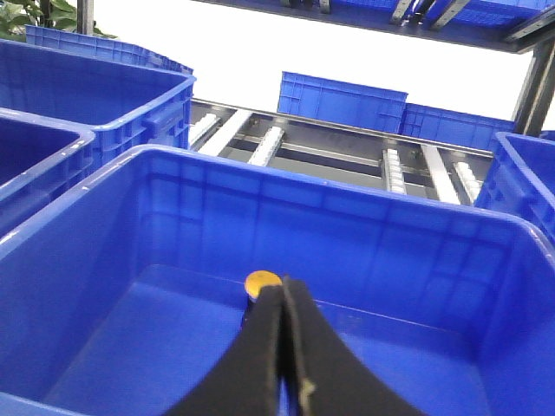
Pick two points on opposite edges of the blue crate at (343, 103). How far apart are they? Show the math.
Actual size ≈ 42.3 cm
Edge pixels: (280, 92), (402, 113)
Apparent size = sqrt((402 - 280)^2 + (113 - 92)^2) = 124 px
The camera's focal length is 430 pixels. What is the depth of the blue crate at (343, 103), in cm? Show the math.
Distance from the camera = focal length * actual size / apparent size = 430 * 42.3 / 124 = 146.7 cm
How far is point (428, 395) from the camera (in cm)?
43.0
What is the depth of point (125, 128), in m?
0.535
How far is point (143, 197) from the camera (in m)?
0.479
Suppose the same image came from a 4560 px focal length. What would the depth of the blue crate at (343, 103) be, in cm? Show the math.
Distance from the camera = focal length * actual size / apparent size = 4560 * 42.3 / 124 = 1555.5 cm
